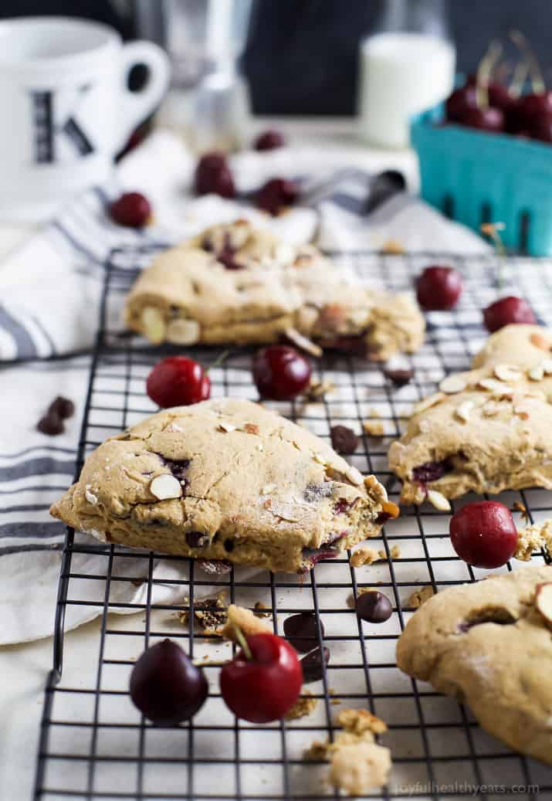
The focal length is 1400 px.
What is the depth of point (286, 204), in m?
0.722
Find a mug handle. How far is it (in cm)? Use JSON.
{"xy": [148, 91], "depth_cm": 71.6}
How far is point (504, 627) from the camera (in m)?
0.399
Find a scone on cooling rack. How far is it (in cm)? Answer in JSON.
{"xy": [226, 490], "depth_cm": 44.2}
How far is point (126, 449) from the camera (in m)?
0.457
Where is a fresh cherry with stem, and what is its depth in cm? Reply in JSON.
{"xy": [261, 678], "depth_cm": 38.3}
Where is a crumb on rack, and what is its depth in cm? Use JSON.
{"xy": [354, 753], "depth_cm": 37.7}
